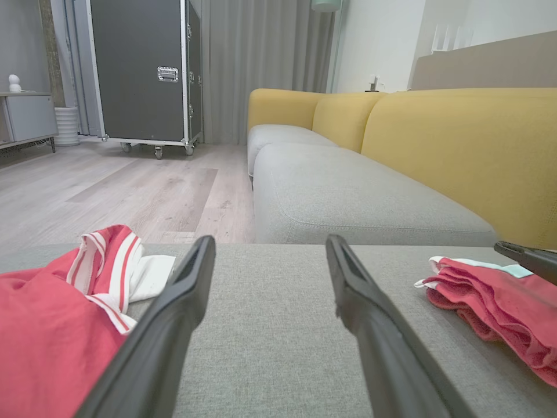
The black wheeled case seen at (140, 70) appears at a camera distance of 2.18 metres.
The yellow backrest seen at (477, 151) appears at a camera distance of 0.84 metres.
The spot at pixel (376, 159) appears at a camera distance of 1.45 metres.
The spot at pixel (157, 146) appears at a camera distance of 2.45 metres.
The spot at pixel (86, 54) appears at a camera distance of 2.93 metres.
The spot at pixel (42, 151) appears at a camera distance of 2.38 metres.
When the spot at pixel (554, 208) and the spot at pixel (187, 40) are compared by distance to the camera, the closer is the spot at pixel (554, 208).
